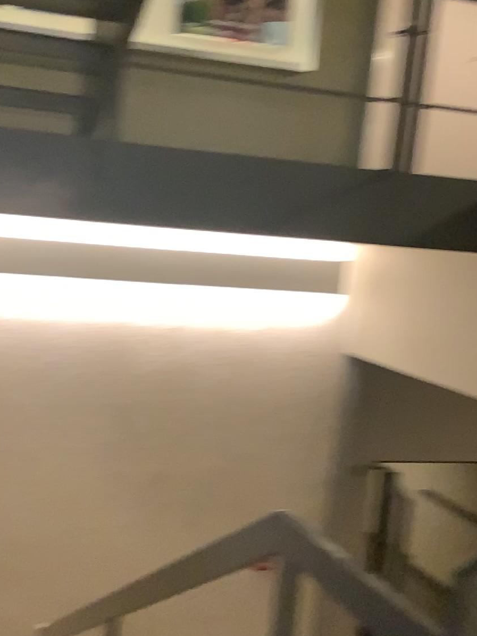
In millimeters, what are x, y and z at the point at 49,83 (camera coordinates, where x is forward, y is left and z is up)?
(3624, 762, 942)

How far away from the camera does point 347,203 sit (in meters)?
4.32

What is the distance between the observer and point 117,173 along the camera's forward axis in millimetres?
3932

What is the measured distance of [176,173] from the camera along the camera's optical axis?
4028 millimetres

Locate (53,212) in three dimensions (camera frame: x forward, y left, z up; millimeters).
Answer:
(3879, 798, 459)

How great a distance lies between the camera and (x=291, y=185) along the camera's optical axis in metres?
4.24

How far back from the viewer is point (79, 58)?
3540mm

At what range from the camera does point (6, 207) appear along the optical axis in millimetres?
3807

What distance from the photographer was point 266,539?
2.02 metres

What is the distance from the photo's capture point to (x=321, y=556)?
5.94ft

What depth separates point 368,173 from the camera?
14.4ft
